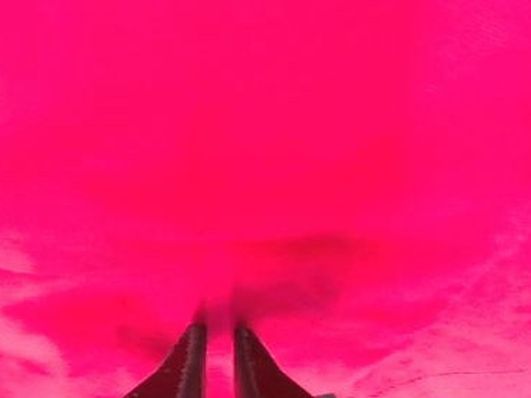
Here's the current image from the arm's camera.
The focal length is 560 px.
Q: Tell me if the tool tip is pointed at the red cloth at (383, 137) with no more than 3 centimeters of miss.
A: nope
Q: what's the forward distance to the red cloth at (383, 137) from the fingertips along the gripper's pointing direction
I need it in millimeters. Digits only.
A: 23
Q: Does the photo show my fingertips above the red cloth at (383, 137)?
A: nope
